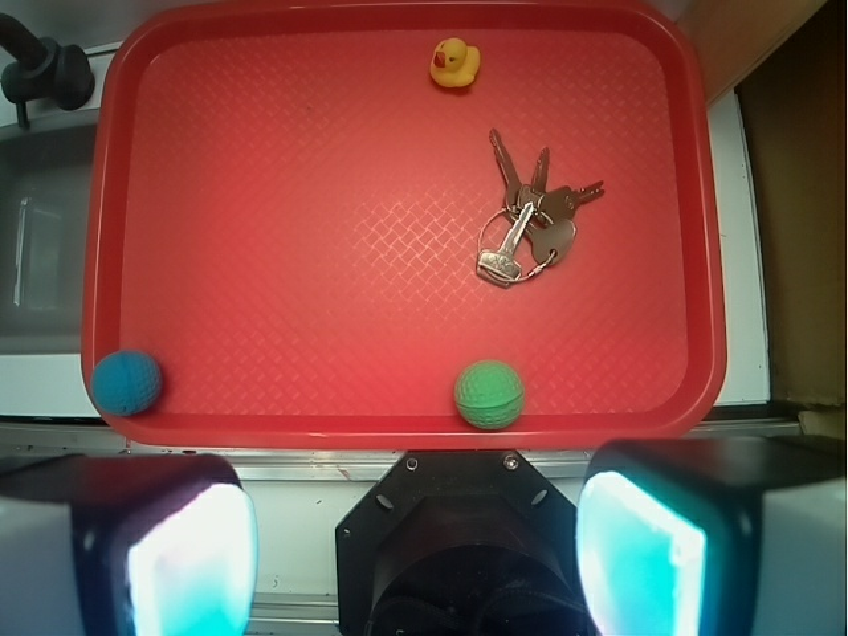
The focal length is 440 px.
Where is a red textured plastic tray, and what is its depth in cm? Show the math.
Position in the image: (396, 428)
Edge pixels: (90, 225), (716, 225)
Span in the image = 716 - 90 = 626 px
Real span ≈ 41.5 cm
Distance = focal length * real span / span in the image = 440 * 41.5 / 626 = 29.2 cm
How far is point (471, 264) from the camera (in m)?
0.289
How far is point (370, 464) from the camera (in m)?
0.286
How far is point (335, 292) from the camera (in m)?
0.290
